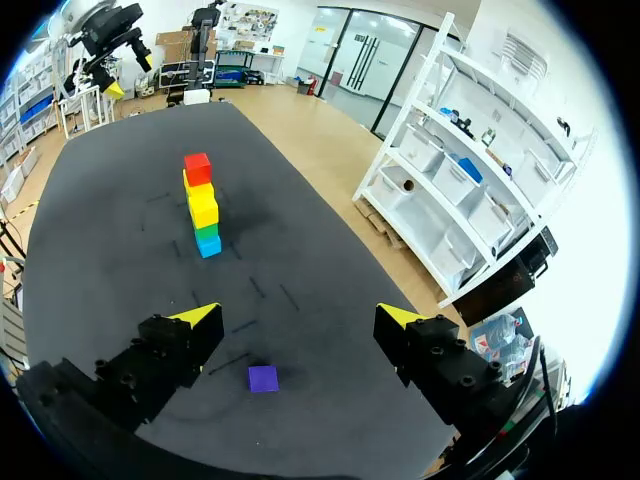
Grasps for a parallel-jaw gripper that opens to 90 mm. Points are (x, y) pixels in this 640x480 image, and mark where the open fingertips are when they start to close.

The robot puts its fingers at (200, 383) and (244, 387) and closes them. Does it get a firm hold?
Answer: No

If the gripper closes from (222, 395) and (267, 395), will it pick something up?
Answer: No

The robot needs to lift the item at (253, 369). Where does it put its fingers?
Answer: [[238, 378], [282, 377]]

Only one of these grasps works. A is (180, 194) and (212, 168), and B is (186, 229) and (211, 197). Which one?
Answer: A

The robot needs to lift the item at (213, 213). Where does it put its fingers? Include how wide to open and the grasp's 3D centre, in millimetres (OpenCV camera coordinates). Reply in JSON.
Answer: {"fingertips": [[180, 191], [219, 183]], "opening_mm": 54, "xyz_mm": [-137, -59, 243]}

